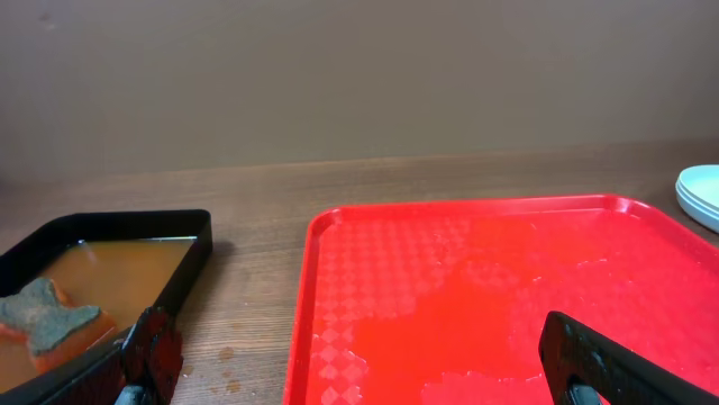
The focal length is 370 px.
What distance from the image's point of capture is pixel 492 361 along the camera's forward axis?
0.896 ft

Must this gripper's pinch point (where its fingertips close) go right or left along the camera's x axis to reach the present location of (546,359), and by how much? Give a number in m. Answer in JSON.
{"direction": "right", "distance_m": 0.049}

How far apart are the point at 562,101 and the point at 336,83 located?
0.371 metres

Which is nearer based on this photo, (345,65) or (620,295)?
(620,295)

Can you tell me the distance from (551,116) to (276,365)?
571 mm

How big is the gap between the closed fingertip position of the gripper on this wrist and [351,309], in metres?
0.236

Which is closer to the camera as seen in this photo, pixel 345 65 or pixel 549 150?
pixel 345 65

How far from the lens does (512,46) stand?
1.791 ft

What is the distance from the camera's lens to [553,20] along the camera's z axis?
0.532m

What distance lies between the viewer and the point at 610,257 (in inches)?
14.63

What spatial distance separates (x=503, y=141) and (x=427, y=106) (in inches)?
5.97

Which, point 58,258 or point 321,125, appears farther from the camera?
point 321,125

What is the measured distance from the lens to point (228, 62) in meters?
0.535

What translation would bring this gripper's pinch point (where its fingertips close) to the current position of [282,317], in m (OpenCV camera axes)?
(-0.068, 0.067, 0.225)

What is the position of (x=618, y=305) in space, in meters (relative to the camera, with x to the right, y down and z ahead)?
(0.226, 0.089, 0.317)

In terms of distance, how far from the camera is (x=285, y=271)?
37.3cm

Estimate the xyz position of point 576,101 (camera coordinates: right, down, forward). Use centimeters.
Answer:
(35.7, -16.8, 59.7)

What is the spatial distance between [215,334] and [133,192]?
1.139 feet

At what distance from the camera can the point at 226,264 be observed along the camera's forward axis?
0.385 m

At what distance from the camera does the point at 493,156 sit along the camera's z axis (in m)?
0.603

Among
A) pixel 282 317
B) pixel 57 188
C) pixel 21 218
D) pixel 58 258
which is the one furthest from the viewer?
pixel 57 188

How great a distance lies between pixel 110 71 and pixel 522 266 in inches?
24.15

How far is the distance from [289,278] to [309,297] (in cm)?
4.4

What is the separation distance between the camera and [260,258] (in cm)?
39.5

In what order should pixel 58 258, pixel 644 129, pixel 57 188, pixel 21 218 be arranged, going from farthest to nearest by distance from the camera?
pixel 644 129, pixel 57 188, pixel 21 218, pixel 58 258

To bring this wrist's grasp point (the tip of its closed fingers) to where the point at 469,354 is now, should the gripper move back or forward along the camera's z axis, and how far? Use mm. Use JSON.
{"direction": "forward", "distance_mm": 184}

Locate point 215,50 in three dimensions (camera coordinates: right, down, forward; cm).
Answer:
(-21.1, -22.2, 52.5)
